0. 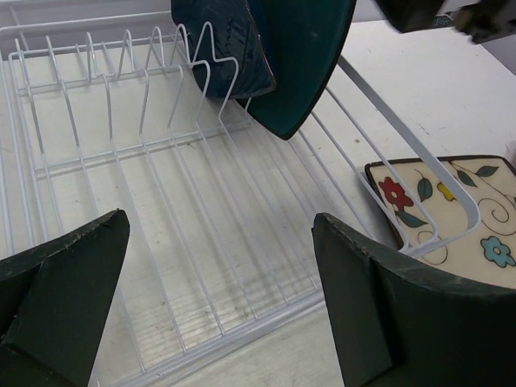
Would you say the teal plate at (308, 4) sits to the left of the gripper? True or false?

false

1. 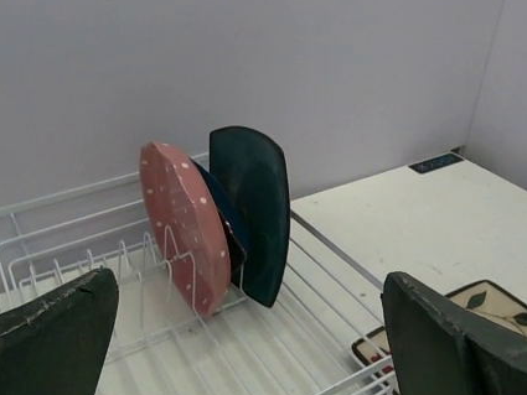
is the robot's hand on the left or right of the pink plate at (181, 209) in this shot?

right

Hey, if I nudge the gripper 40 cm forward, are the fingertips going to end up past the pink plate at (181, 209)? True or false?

true

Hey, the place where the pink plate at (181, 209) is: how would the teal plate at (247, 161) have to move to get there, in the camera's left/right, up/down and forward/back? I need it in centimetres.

left by 6.3 cm, then down by 5.2 cm, then back by 3.9 cm

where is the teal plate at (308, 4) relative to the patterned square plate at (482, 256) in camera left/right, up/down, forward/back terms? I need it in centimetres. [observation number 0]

left by 20.0 cm, then up by 22.4 cm, then back by 7.4 cm

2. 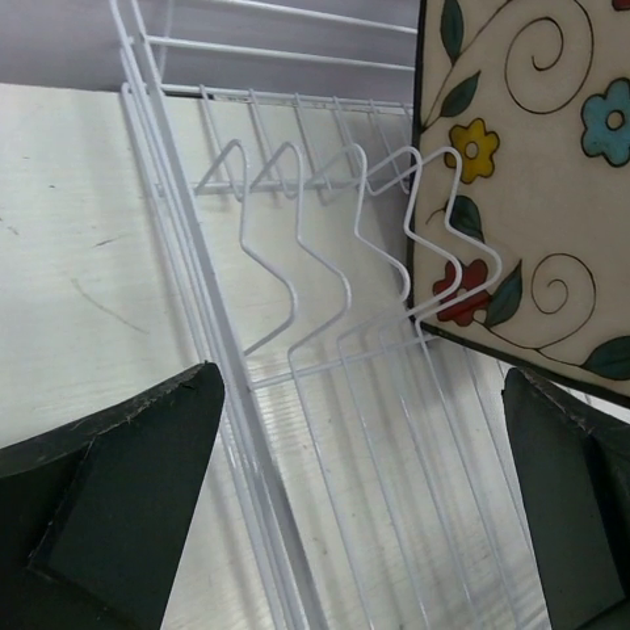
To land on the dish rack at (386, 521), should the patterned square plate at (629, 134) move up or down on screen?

down

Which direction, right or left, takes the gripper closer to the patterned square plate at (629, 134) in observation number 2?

right

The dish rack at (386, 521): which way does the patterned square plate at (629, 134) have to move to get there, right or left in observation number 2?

left

